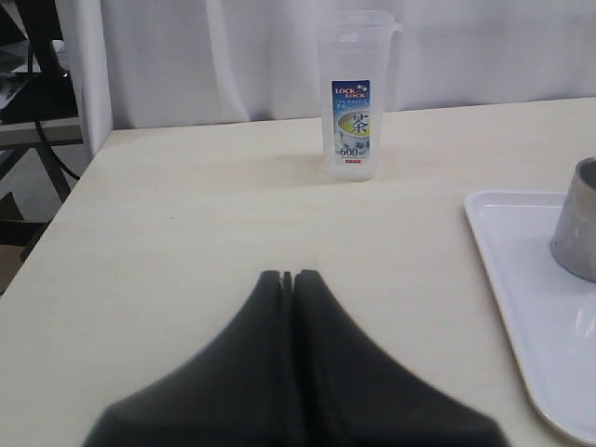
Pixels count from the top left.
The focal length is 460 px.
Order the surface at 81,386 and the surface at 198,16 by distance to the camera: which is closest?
The surface at 81,386.
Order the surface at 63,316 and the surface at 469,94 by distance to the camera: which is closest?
The surface at 63,316.
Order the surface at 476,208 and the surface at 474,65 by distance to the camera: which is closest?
The surface at 476,208.
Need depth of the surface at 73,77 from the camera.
~0.60 m.
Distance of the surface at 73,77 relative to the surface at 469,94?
~0.55 m.
